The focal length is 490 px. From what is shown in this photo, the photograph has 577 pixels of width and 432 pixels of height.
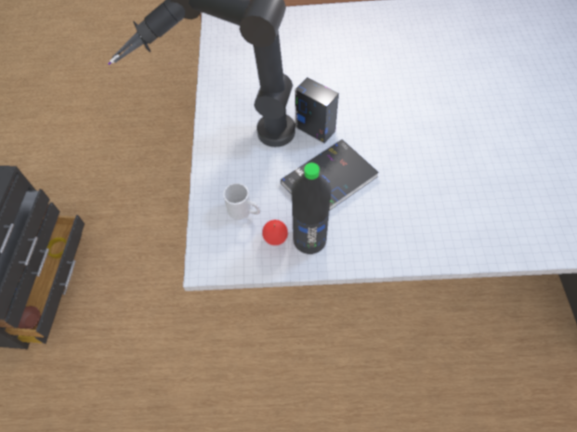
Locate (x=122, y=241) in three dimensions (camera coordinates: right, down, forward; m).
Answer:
(-0.804, 0.121, 2.360)

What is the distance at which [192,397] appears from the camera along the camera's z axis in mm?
1995

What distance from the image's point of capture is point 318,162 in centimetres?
138.7

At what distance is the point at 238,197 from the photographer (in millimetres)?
1343

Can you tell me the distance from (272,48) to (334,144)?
0.36m

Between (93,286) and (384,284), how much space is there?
4.326 ft

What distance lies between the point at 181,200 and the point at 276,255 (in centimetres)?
131.9

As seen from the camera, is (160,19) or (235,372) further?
(235,372)

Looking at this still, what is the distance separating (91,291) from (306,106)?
1.44 metres

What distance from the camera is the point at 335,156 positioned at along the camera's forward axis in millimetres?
1395

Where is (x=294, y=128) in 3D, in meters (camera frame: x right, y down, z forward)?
(0.016, -0.255, 1.436)

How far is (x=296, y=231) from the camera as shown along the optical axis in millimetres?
1194

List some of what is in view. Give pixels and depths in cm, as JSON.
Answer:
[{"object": "bottle", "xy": [310, 210], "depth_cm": 107.9}, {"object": "box", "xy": [316, 110], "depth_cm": 135.0}, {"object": "mug", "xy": [236, 196], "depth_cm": 133.8}]

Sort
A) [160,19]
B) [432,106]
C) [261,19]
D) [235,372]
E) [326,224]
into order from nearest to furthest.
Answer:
1. [261,19]
2. [326,224]
3. [160,19]
4. [432,106]
5. [235,372]

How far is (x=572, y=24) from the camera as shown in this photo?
5.492ft

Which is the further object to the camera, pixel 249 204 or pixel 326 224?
pixel 249 204

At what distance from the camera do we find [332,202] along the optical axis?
1.32 metres

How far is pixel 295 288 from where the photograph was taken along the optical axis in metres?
2.22
